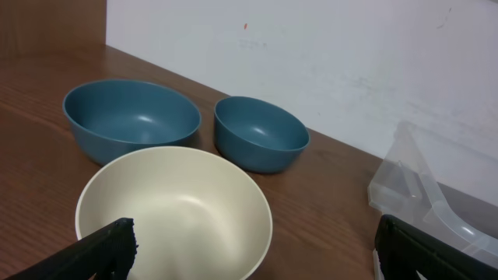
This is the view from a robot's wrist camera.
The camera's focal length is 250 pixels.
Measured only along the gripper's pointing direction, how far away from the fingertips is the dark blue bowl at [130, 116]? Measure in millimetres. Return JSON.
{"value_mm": 307}

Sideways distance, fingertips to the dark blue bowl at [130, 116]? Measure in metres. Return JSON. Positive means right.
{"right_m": -0.193}

